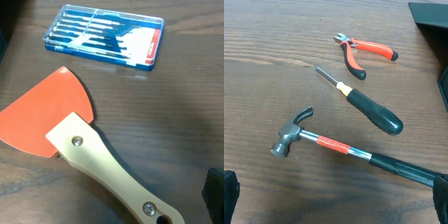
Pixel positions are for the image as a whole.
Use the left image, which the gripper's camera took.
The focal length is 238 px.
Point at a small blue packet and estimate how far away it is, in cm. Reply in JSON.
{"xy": [106, 36], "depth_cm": 27.5}
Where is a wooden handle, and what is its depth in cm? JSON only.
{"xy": [76, 135], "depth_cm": 20.4}
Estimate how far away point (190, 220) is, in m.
0.174
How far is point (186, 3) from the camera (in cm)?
31.4
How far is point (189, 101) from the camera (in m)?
0.230
